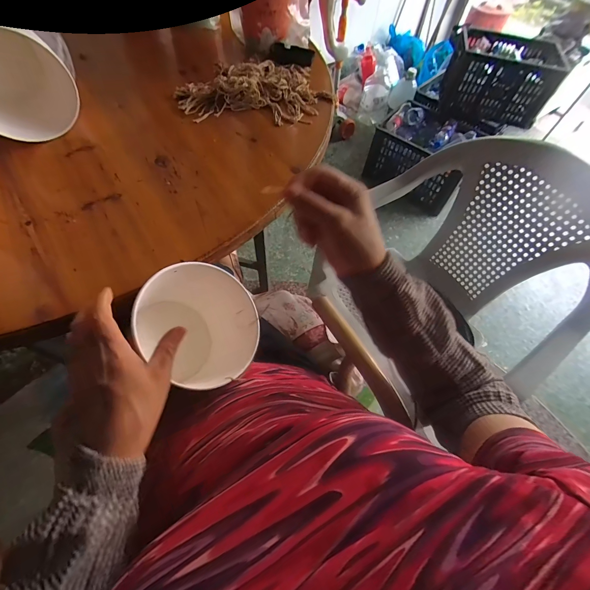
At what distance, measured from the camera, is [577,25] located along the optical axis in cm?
131.5

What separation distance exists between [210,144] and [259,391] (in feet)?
1.566

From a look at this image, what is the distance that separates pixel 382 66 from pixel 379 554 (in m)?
2.074

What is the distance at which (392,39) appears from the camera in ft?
6.580

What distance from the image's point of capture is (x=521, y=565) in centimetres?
14.7

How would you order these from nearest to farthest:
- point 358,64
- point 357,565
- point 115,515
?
point 357,565
point 115,515
point 358,64

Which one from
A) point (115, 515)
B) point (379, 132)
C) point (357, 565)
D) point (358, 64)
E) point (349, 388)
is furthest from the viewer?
point (358, 64)

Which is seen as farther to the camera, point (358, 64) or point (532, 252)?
point (358, 64)

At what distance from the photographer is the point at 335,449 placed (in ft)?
0.692

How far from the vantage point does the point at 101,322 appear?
260 millimetres

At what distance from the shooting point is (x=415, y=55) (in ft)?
6.368

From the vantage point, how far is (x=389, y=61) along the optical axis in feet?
5.782

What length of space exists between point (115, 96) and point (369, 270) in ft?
2.238

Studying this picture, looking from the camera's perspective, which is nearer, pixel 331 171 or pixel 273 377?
pixel 331 171

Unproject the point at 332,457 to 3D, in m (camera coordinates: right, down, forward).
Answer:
(0.026, 0.114, 0.206)

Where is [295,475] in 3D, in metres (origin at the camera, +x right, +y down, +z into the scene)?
(0.001, 0.123, 0.201)

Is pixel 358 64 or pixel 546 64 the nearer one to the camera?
pixel 546 64

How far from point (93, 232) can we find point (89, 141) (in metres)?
0.229

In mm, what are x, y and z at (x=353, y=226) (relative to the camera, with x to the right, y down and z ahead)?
(52, -61, 263)

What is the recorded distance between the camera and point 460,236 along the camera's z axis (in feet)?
2.615

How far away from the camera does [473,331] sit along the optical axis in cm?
78.6

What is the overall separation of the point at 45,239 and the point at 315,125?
525 millimetres

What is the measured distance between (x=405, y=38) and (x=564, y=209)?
80.78 inches
